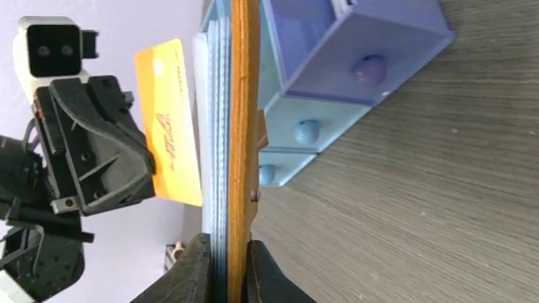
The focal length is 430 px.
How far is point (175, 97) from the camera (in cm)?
22.5
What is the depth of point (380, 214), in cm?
30.3
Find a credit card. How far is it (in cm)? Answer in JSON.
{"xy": [167, 135], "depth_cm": 24.0}
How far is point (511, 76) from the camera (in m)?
0.216
